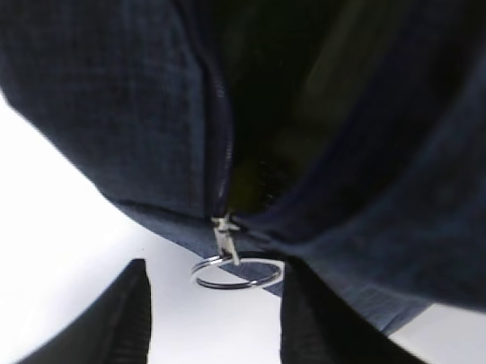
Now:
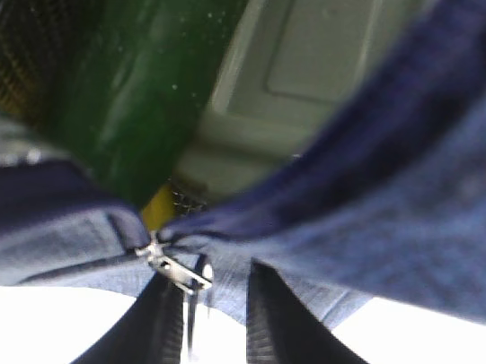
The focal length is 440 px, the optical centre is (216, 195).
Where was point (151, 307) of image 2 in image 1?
on the gripper
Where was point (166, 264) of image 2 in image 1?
moved
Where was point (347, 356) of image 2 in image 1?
on the gripper
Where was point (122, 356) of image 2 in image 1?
on the gripper
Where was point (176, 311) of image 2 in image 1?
on the gripper
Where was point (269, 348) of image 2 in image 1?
on the gripper
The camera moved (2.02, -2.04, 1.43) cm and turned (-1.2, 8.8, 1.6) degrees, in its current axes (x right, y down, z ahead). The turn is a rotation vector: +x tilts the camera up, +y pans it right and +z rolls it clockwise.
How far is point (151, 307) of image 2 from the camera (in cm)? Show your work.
In image 1: it moves with the camera, so can't triangulate
Depth by eye ≈ 8.9 cm
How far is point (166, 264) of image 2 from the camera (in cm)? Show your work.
In image 1: it moved, so can't triangulate
Depth by eye ≈ 11.1 cm
